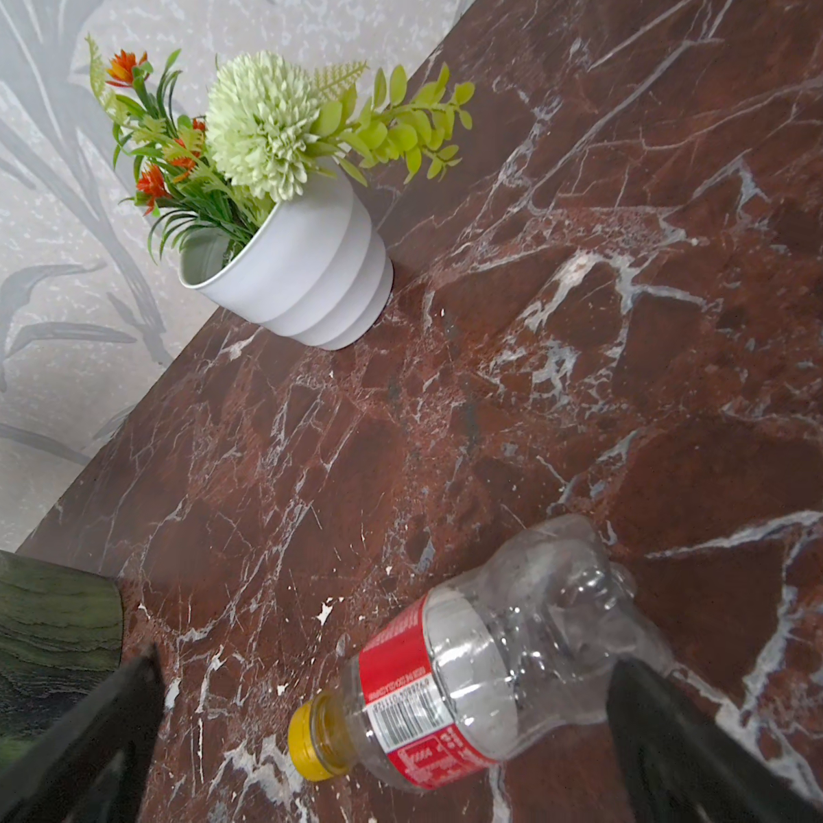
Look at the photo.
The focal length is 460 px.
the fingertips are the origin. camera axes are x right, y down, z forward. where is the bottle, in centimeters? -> 3.8, 2.8, 6.0
